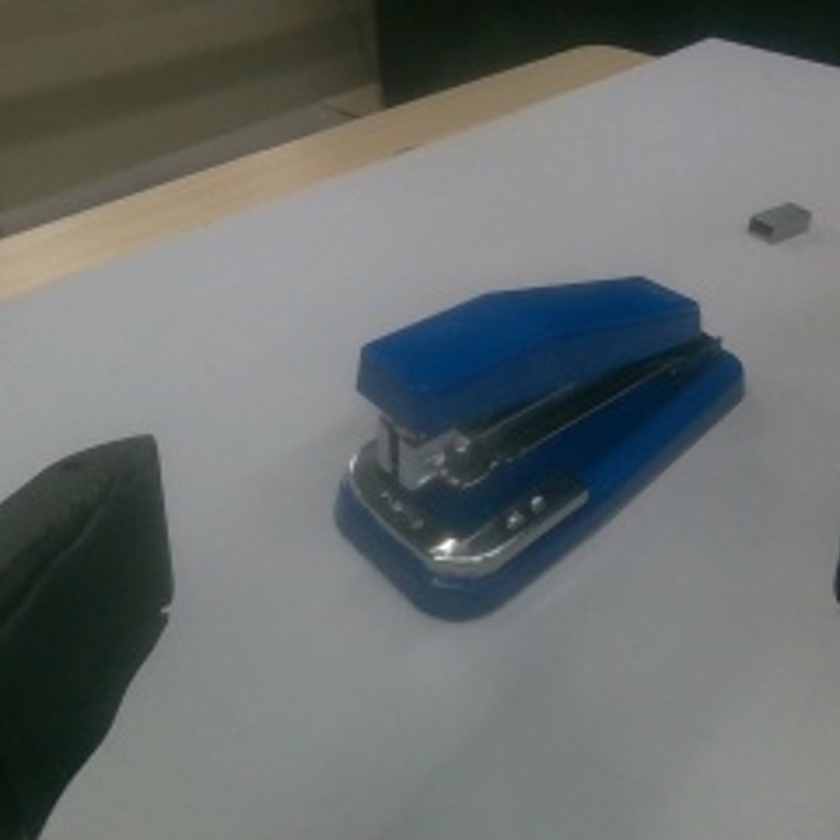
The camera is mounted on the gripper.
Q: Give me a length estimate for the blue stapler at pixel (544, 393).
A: Around 11.5 cm, longest side.
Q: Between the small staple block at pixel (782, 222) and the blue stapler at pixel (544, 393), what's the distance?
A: Just about 19.1 cm.
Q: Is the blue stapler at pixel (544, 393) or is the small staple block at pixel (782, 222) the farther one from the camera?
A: Farther: the small staple block
